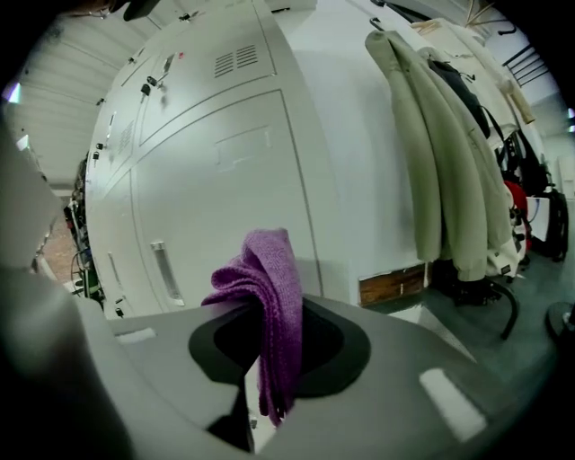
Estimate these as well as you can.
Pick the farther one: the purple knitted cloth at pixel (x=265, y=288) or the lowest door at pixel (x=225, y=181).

lowest door

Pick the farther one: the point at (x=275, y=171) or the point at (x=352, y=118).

point at (x=352, y=118)

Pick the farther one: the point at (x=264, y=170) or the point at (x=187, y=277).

point at (x=187, y=277)

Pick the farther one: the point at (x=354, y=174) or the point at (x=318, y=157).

point at (x=354, y=174)

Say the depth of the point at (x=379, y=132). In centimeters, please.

46.6

